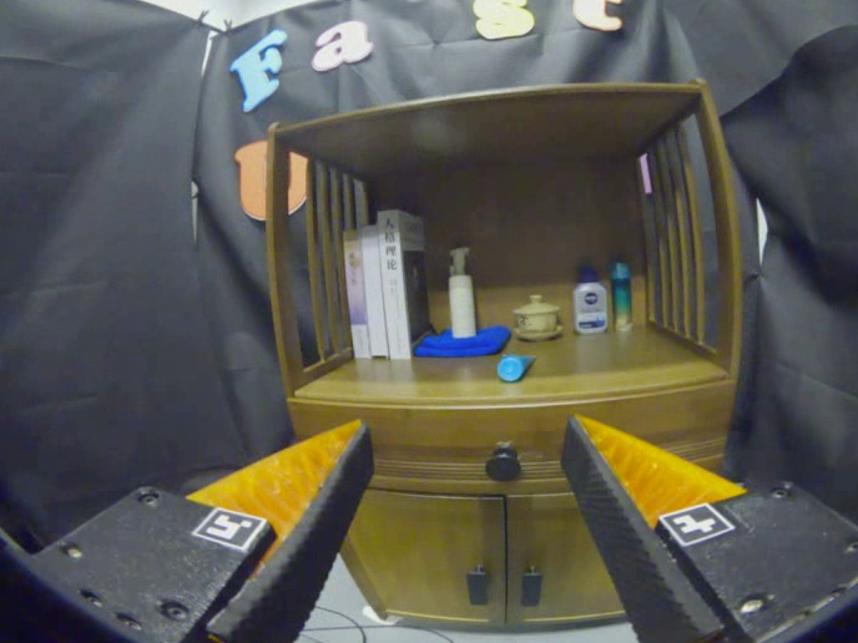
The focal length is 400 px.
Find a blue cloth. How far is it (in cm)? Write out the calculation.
Location: (442, 347)
Edges: (416, 345), (508, 340)
Apparent span = √((508 - 416)² + (345 - 340)²) = 92 px
True span ≈ 15.1 cm
Depth = focal length · true span / apparent span = 400 · 15.1 / 92 = 65.7 cm
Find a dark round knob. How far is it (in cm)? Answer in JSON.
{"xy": [503, 469], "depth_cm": 38.2}
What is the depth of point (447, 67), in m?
1.11
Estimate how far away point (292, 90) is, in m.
1.14
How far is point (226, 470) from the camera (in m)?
1.05
